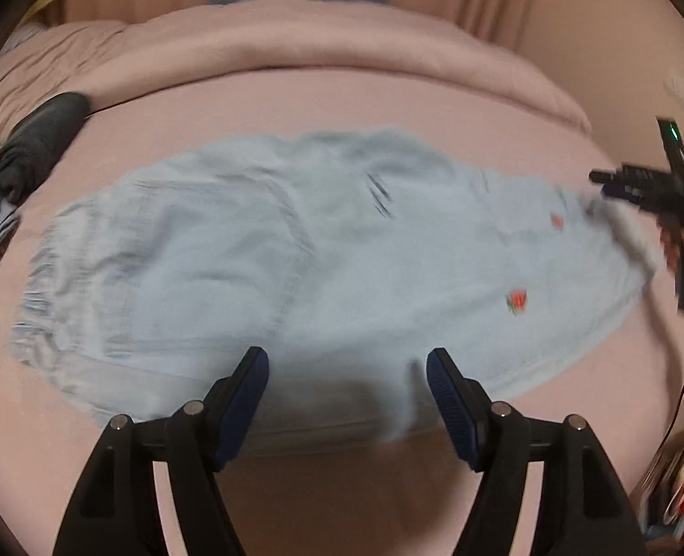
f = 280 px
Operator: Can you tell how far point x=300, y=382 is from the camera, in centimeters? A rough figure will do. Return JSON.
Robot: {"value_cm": 11}
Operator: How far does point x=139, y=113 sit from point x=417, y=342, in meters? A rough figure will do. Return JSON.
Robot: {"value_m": 0.42}
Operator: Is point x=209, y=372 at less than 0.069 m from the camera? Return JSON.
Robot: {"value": false}
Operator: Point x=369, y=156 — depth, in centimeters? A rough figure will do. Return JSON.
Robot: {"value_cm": 19}
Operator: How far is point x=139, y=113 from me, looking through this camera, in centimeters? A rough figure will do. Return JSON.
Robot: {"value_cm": 26}
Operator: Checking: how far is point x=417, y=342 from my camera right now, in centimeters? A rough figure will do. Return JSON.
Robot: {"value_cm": 13}
